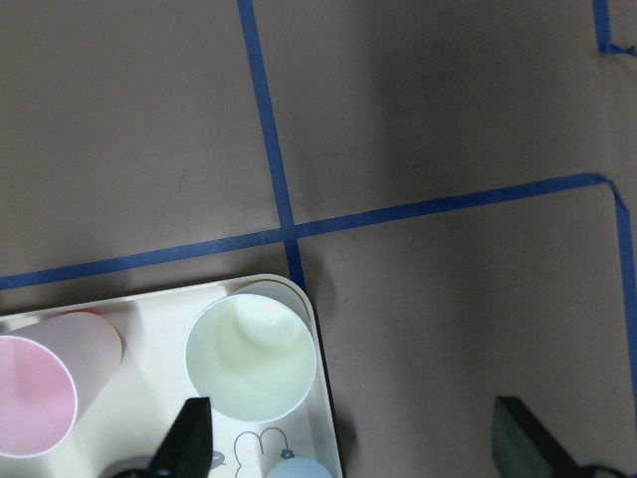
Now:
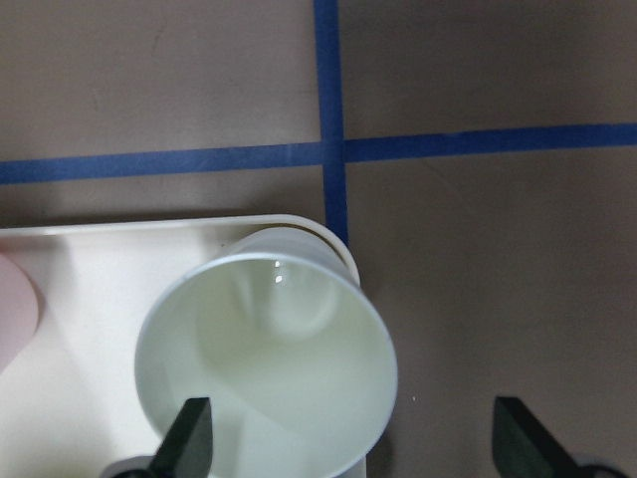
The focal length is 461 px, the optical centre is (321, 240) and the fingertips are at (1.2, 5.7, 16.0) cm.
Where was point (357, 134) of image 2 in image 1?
[302, 221]
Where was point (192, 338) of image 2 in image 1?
[213, 351]
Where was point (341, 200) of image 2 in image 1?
[298, 261]
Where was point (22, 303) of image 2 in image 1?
[112, 345]
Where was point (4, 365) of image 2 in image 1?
[102, 387]
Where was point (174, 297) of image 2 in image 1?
[199, 325]
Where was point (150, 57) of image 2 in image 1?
[178, 193]
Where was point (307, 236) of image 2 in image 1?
[277, 285]
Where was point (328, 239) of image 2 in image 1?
[291, 286]
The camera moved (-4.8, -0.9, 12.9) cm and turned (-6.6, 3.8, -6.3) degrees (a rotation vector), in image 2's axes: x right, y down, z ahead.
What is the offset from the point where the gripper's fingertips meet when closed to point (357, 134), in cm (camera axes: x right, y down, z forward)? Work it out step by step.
Same point in image 1: (302, 221)
Lens distortion: small
With the camera's turn undone = (302, 221) rotated by (6.6, -3.8, 6.3) degrees = (276, 163)
Disparity in x = 276 - 357 = -81 px
Pixels from centre = 276 - 321 = -45 px
Depth = (focal length * move right - pixels from centre * move ahead) / disparity = (461 * (-4.8) - (-45) * 12.9) / (-81) = (-2212.8 - (-580.5)) / (-81) = -1632.3 / (-81) = 20.2 cm
Right of the camera = (x - centre x) * depth / focal length = (357 - 321) * 20.2 / 461 = 1.6 cm
Down from the camera = (y - centre y) * depth / focal length = (134 - 240) * 20.2 / 461 = -4.6 cm
From the fingertips = (right, down, depth) - fingertips = (1.6, -4.6, 20.2) - (1.2, 5.7, 16.0) = (0.4, -10.3, 4.2) cm
Would closing now pinch that exact spot? no
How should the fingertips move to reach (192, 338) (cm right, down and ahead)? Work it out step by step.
Same point in image 1: (213, 351)
Lens distortion: small
With the camera's turn undone = (213, 351) rotated by (6.6, -3.8, 6.3) degrees = (174, 284)
Disparity in y = 284 - 338 = -54 px
Pixels from centre = 284 - 240 = 44 px
Depth = (focal length * move down - pixels from centre * move ahead) / disparity = (461 * (-0.9) - 44 * 12.9) / (-54) = (-414.9 - 567.6) / (-54) = -982.5 / (-54) = 18.2 cm
Right of the camera = (x - centre x) * depth / focal length = (192 - 321) * 18.2 / 461 = -5.1 cm
Down from the camera = (y - centre y) * depth / focal length = (338 - 240) * 18.2 / 461 = 3.9 cm
From the fingertips = (right, down, depth) - fingertips = (-5.1, 3.9, 18.2) - (1.2, 5.7, 16.0) = (-6.3, -1.8, 2.2) cm
Would closing now pinch that exact spot? no
